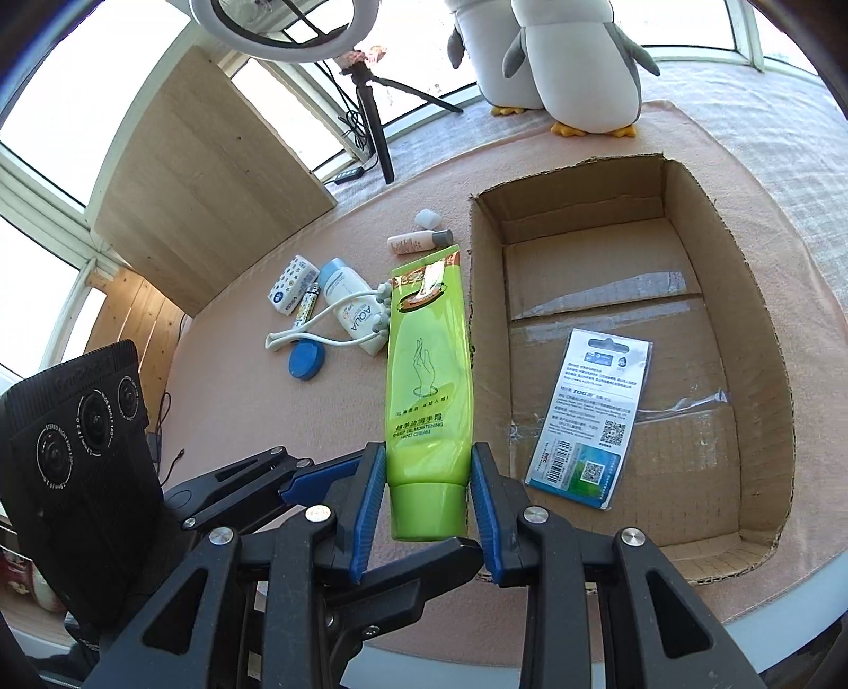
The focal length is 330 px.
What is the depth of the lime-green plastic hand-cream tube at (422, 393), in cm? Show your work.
Physical size ≈ 3.8 cm
Edge pixels: (386, 393), (473, 393)
Size in pixels = 473 − 386 = 87 px
Distance = focal length × physical size ÷ size in pixels = 330 × 3.8 ÷ 87 = 14.4 cm
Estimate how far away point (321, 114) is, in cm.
40.8
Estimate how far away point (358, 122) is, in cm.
41.7
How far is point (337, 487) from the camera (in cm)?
9.4
